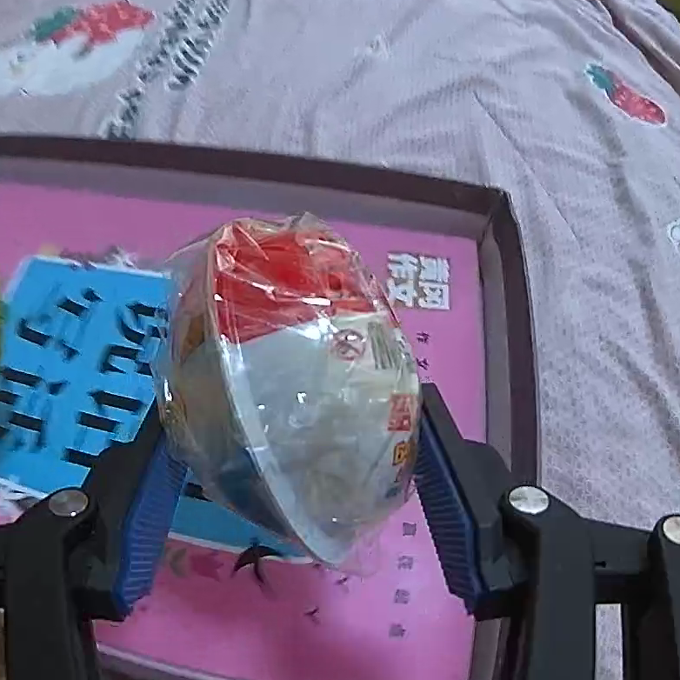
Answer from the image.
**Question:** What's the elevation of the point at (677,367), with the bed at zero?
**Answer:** Measured up from the bed, the point at (677,367) is at 0.0 inches.

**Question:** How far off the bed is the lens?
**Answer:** The camera is 7.8 inches above the bed.

